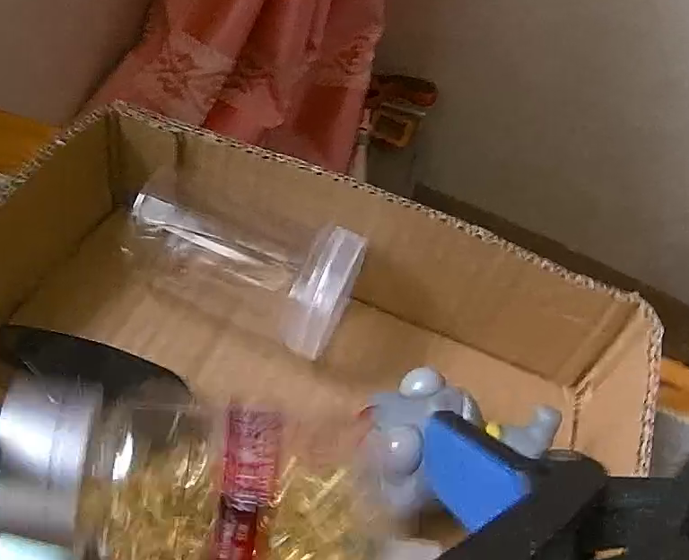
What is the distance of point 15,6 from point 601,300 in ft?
1.634

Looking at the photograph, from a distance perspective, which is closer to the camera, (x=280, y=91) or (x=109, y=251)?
(x=109, y=251)

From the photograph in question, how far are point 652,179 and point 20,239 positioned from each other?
3.045 feet

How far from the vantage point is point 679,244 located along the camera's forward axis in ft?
3.234

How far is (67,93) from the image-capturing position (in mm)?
616

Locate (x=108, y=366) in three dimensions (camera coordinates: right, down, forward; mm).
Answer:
(-85, 32, 231)

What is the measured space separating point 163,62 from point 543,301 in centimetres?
50.7

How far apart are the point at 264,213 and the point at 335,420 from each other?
8.8cm

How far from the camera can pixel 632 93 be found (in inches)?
33.59

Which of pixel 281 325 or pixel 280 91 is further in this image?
pixel 280 91

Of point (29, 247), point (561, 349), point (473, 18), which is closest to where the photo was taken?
point (29, 247)

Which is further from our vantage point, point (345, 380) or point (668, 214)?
point (668, 214)

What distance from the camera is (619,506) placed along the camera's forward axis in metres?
0.088

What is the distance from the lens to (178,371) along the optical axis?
0.256 meters

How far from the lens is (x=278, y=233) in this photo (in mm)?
267

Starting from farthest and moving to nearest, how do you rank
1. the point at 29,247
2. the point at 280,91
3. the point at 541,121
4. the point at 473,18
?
the point at 541,121, the point at 473,18, the point at 280,91, the point at 29,247

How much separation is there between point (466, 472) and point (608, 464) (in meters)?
0.127

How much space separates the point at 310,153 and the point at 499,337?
1.682 ft

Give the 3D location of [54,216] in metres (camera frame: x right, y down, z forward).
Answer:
(-0.118, -0.026, 0.255)

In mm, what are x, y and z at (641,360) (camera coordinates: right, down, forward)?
(113, 30, 233)

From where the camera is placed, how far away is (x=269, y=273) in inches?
10.51

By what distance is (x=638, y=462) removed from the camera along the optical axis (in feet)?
0.654

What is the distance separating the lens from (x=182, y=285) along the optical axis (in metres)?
0.282
